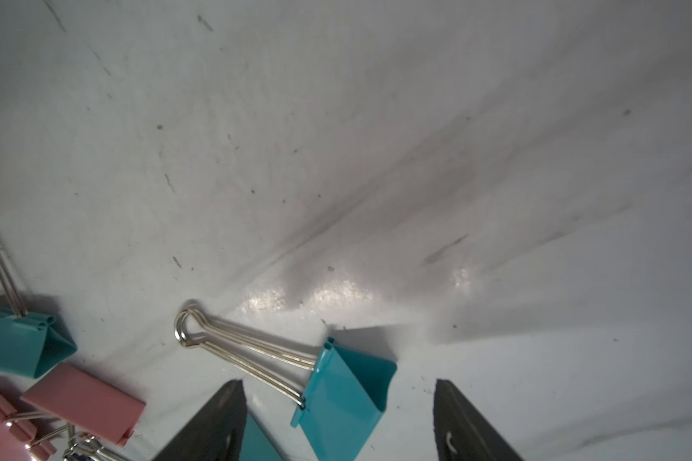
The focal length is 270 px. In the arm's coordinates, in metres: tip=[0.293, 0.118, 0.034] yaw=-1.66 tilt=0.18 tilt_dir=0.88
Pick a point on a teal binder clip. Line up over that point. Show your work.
Teal binder clip: at (346, 404)
Spot straight below the gripper: (345, 373)
Gap right in the picture ≈ 0.000 m
Gap up in the picture ≈ -0.012 m
Picture right, in the arm's axes = (cos(yaw), sin(yaw)) = (cos(-1.66), sin(-1.66)) = (-0.089, -0.996)
Picture up, in the arm's axes = (-sin(yaw), cos(yaw)) = (0.996, -0.089)
Move = gap right × picture right + gap up × picture up = 0.000 × (-0.089, -0.996) + (-0.012) × (0.996, -0.089) = (-0.012, 0.001) m
Goal = tip + move = (0.293, 0.118) + (-0.012, 0.001) = (0.281, 0.119) m
Distance to move = √((-0.012)² + 0.001²) = 0.012 m
Lined up before moving (within 0.02 m)? 0.012 < 0.02, so yes
